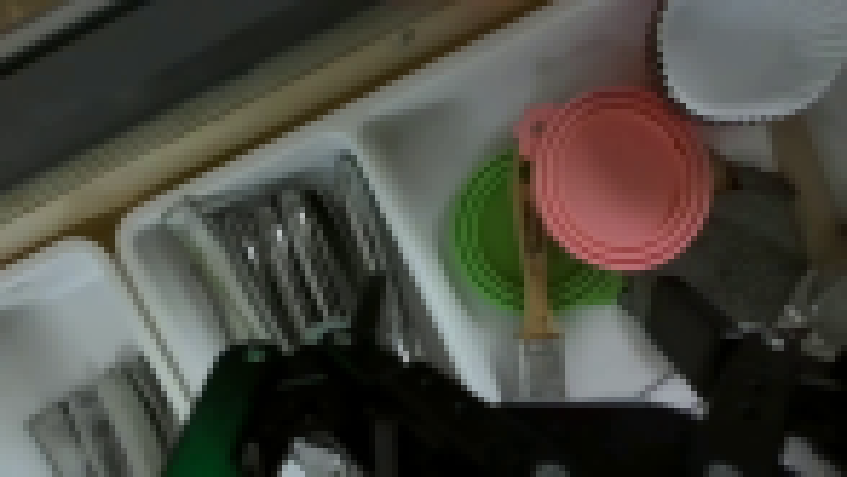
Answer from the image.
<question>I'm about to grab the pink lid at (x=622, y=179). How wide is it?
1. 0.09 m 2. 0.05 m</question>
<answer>1</answer>
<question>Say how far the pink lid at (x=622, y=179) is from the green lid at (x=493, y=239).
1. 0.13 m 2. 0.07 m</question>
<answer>2</answer>
